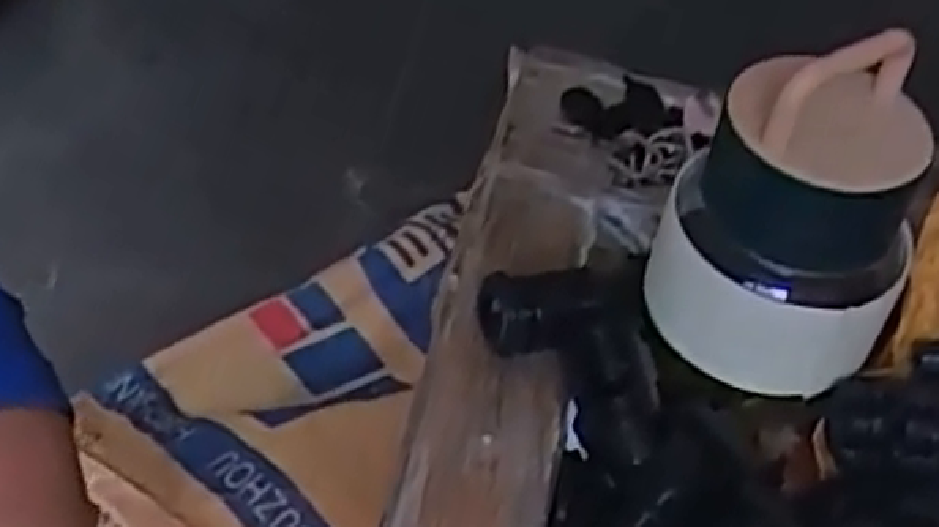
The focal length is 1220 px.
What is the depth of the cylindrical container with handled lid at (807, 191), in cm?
37.9
